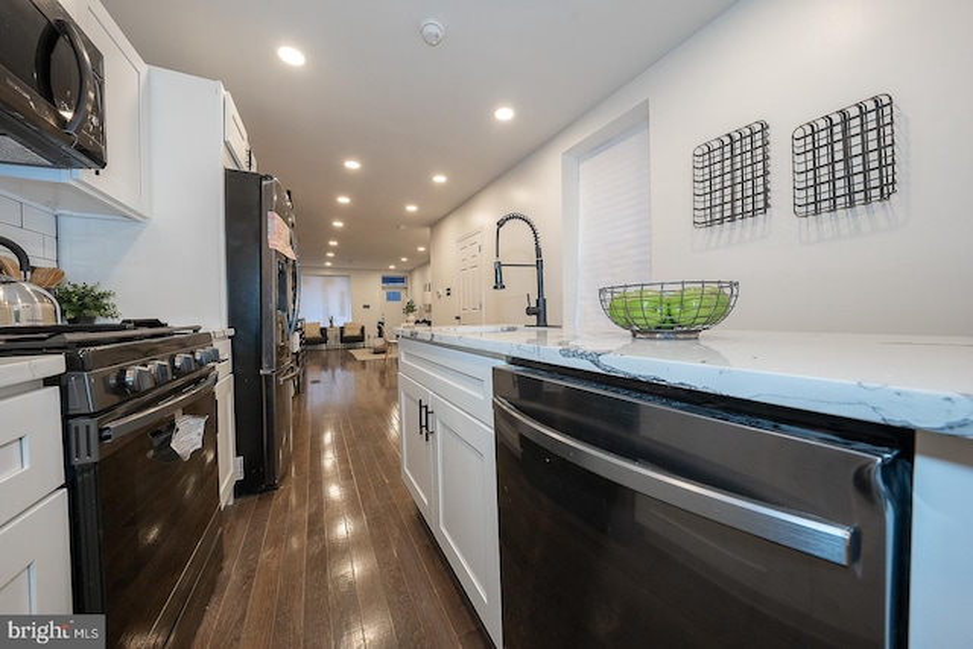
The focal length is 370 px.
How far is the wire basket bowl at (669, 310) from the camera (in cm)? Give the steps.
Opposite edges: (599, 303), (738, 298)
True span ≈ 31.1 cm
Apparent span = sqrt((738 - 599)^2 + (303 - 298)^2) = 139 px
Distance = focal length * true span / apparent span = 370 * 31.1 / 139 = 82.8 cm
